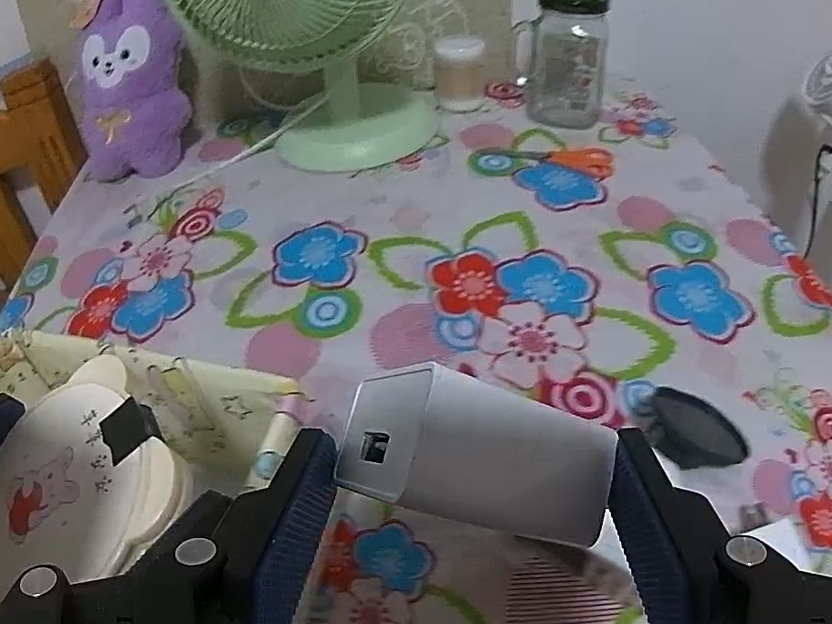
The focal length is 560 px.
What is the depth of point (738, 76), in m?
0.72
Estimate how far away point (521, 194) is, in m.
0.49
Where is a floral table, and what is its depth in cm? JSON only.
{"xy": [383, 257], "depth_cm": 43.0}
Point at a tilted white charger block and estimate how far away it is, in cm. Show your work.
Location: (475, 462)
Edge pixels: (459, 522), (498, 387)
Size in pixels = sqrt((498 - 459)**2 + (522 - 387)**2) = 141 px
Physical size ~ 2.6 cm
Distance from the camera = focal length * physical size / size in pixels = 560 * 2.6 / 141 = 10.3 cm
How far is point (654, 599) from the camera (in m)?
0.08
